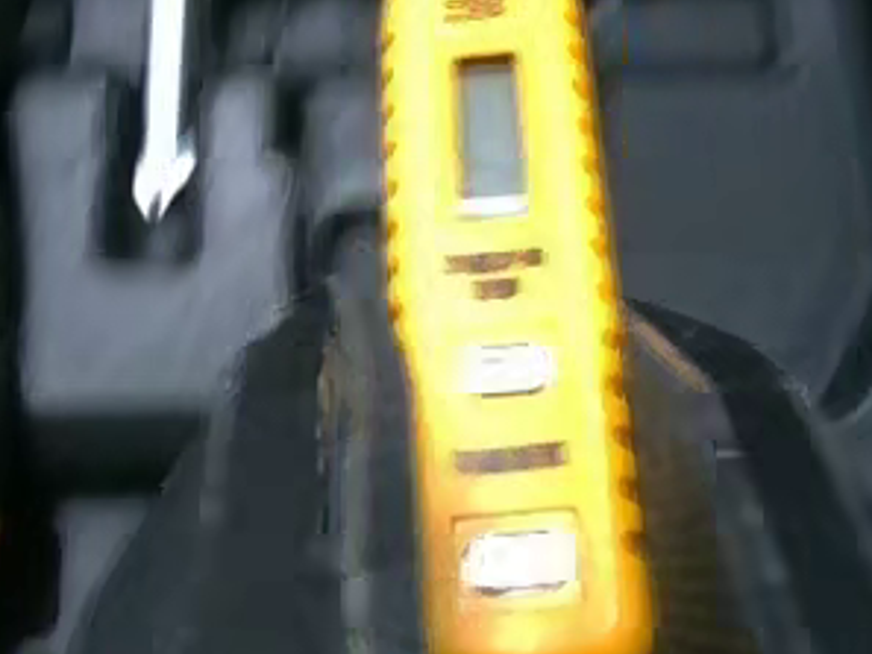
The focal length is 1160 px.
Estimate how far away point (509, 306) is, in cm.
9.5
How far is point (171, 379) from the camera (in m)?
0.12
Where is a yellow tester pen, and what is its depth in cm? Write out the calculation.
Position in the image: (497, 183)
Opposite edges: (386, 168), (596, 145)
Span in the image = sqrt((596 - 386)**2 + (168 - 145)**2) = 211 px
Real span ~ 1.9 cm
Depth = focal length * real span / span in the image = 1160 * 1.9 / 211 = 10.4 cm
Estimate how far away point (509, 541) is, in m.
0.09
